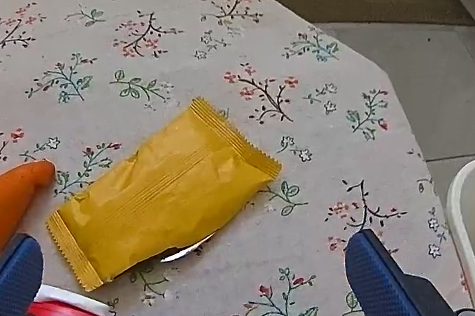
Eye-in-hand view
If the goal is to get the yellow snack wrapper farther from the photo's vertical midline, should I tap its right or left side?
Right.
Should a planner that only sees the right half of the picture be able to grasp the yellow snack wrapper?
No.
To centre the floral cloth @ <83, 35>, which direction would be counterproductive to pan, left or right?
Right.
